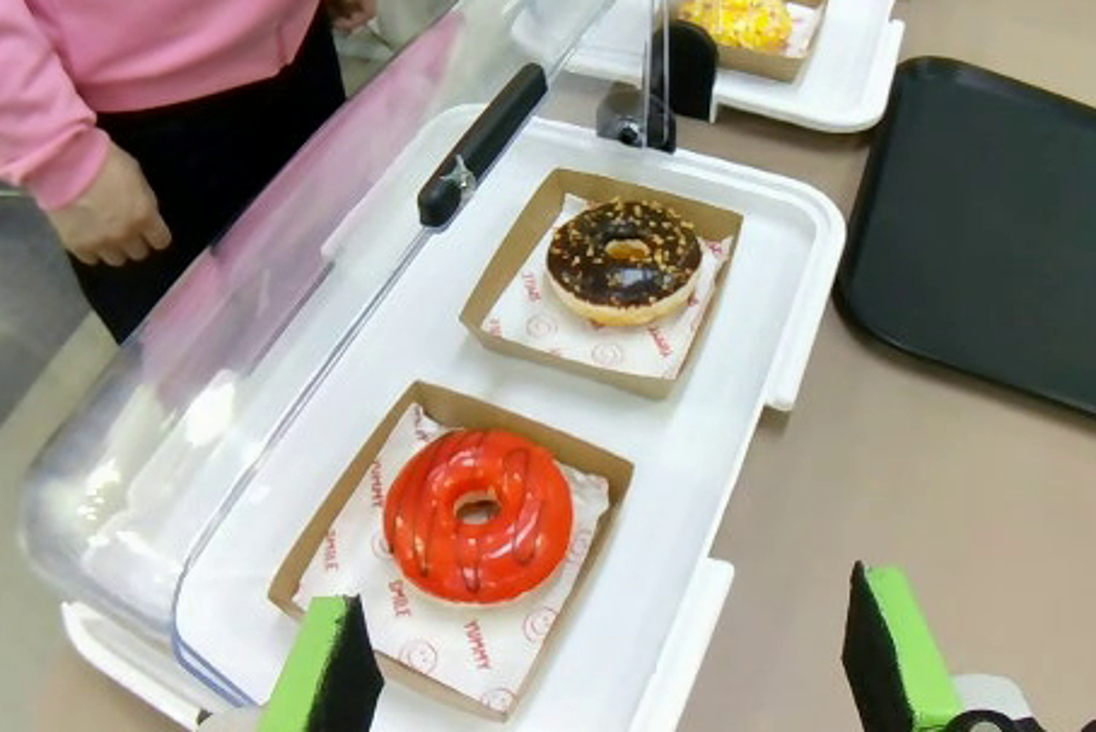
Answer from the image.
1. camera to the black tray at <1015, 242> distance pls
~562 mm.
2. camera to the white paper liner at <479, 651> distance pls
~403 mm.
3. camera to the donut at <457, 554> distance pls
~400 mm.
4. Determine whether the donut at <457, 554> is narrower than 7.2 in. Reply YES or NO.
YES.
